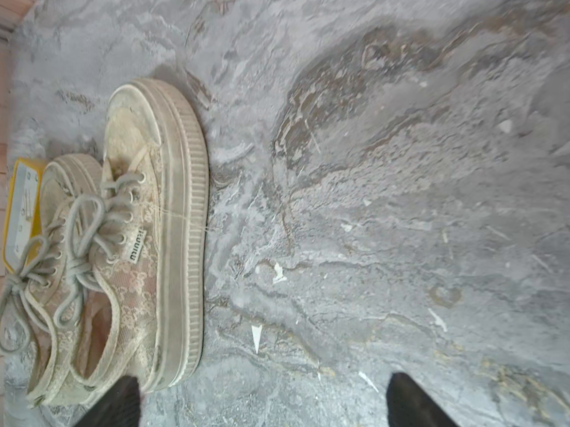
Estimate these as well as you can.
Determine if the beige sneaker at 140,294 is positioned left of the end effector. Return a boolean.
true

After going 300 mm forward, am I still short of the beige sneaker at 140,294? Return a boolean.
false

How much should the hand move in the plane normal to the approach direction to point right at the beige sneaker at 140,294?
left: 96 mm; down: 75 mm

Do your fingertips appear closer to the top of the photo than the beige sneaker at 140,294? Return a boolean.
false

